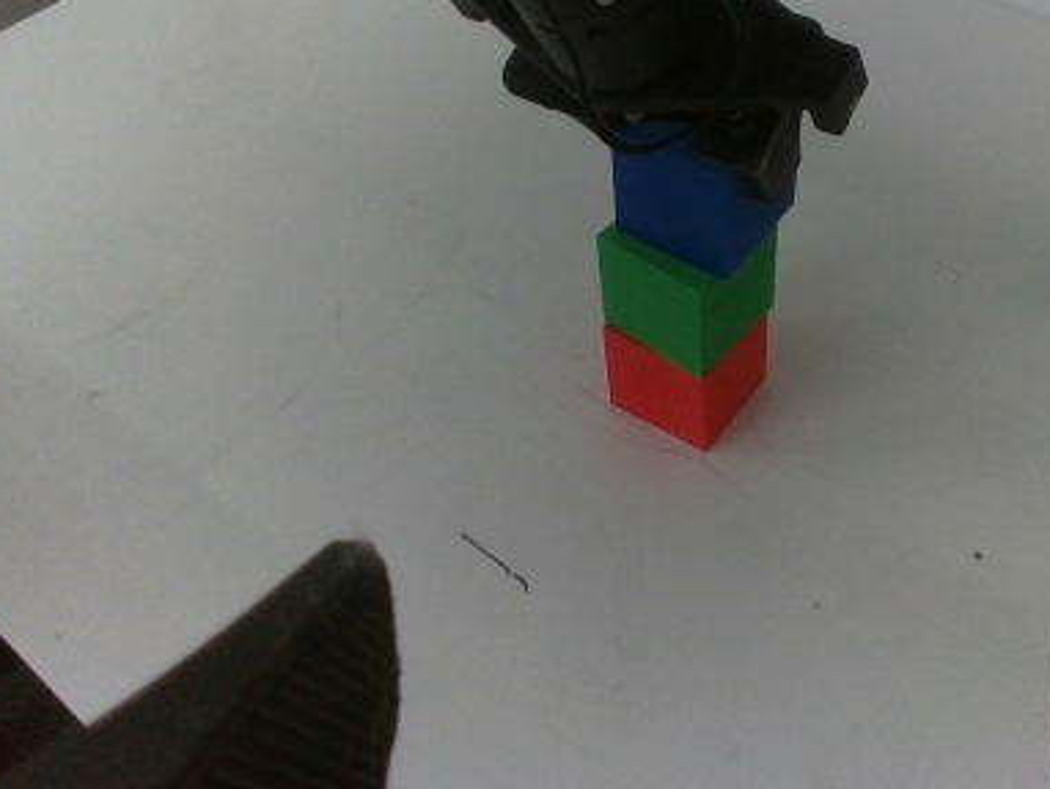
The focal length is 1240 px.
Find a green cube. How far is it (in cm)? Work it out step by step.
Location: (685, 312)
Endpoints: (604, 299), (771, 305)
Apparent size = sqrt((771 - 604)^2 + (305 - 299)^2) = 167 px
Real size ≈ 6.8 cm
Distance from the camera = focal length * real size / apparent size = 1240 * 6.8 / 167 = 50.5 cm
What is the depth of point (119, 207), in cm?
62.7
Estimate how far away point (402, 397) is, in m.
0.54
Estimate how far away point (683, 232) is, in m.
0.44
